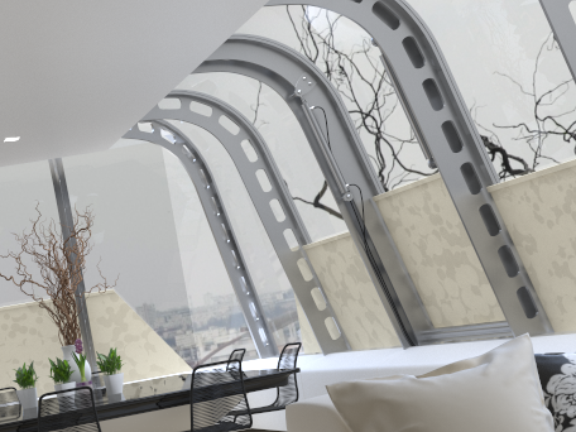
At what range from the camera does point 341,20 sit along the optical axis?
25.8ft

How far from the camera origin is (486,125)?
7.22 m

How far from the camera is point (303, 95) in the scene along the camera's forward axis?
8.63m

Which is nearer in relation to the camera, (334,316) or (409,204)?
(409,204)

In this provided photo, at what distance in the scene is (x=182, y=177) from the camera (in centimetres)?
1158

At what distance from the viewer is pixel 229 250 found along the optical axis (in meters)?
11.7

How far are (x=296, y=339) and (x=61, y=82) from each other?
189 inches

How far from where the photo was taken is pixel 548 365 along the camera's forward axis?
10.5 feet

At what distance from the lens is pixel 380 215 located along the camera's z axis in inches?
344

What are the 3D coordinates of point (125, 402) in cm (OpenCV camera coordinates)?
(-107, 123, 729)

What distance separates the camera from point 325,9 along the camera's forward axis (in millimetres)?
7797

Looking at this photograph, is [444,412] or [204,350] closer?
[444,412]

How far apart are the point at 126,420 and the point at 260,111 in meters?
3.28

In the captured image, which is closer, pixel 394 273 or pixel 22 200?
pixel 394 273

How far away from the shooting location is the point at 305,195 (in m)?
9.86

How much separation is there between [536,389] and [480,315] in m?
5.05

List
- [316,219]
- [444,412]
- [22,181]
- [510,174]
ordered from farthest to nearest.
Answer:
[22,181]
[316,219]
[510,174]
[444,412]

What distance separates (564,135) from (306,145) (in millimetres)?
3185

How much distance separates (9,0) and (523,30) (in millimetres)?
2889

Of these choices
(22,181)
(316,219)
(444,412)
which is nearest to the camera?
(444,412)

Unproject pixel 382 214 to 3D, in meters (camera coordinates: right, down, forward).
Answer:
(0.72, -0.01, 8.68)

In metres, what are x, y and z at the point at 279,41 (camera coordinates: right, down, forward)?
(-0.07, -1.30, 8.49)

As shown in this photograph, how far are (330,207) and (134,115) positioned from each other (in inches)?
72.8
